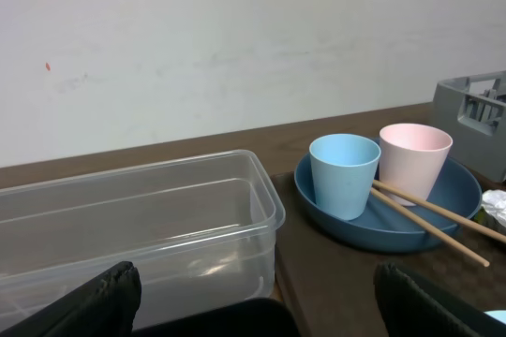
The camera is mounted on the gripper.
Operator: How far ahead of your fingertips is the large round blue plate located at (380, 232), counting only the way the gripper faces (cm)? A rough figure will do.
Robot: About 16cm, forward only.
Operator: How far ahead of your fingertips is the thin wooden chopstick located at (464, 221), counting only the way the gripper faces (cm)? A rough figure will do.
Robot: About 15cm, forward only.
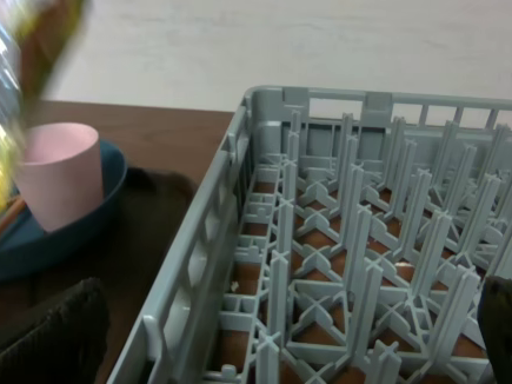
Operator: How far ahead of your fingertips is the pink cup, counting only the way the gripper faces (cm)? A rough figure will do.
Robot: About 20cm, forward only.
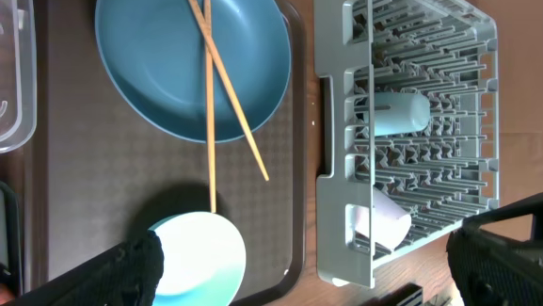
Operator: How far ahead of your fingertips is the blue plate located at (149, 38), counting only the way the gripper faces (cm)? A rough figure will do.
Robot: About 25cm, forward only.
